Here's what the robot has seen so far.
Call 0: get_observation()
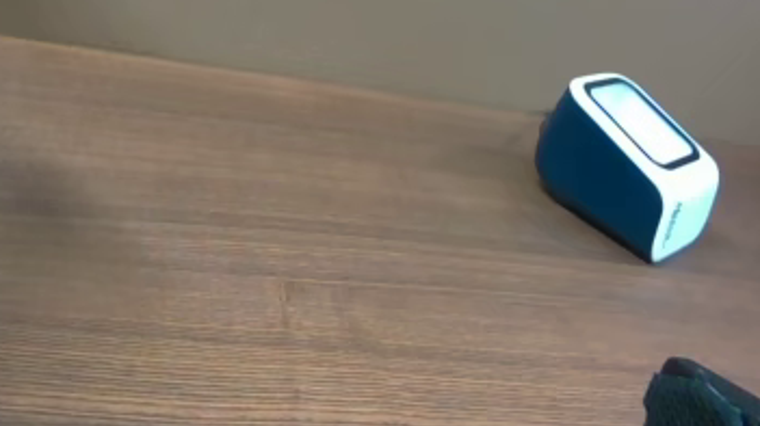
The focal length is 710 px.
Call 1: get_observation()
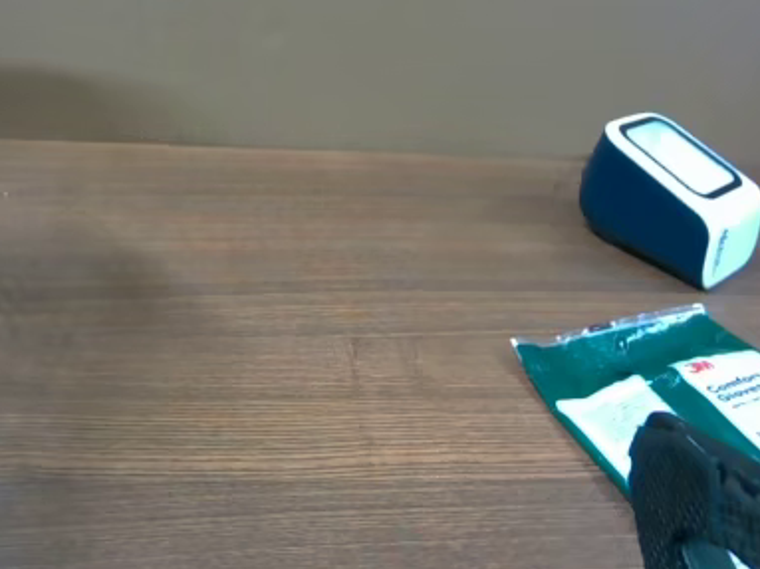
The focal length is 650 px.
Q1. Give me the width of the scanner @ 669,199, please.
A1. 134 millimetres

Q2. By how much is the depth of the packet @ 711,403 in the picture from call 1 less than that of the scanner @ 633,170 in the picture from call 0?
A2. 136 millimetres

